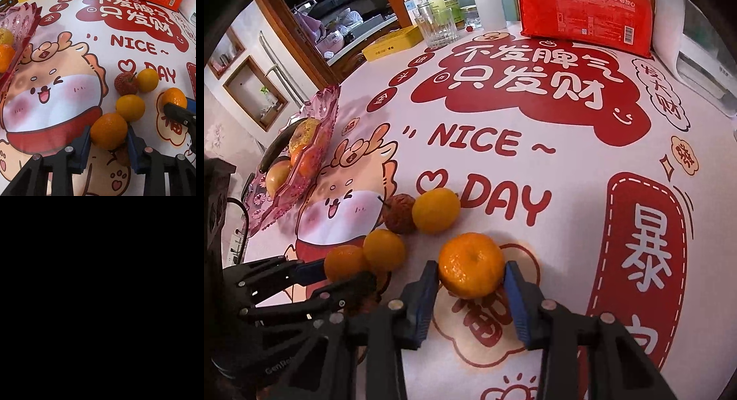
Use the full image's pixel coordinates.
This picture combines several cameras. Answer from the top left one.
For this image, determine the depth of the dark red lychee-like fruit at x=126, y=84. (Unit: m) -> 0.129 metres
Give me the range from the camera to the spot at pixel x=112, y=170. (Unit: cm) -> 11.6 centimetres
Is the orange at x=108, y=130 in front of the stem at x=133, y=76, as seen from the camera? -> yes
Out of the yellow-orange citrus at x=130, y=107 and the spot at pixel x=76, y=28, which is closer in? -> the yellow-orange citrus at x=130, y=107
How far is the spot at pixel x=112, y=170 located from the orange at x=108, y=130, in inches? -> 2.5 inches
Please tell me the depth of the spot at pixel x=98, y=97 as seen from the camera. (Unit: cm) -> 14.5 centimetres
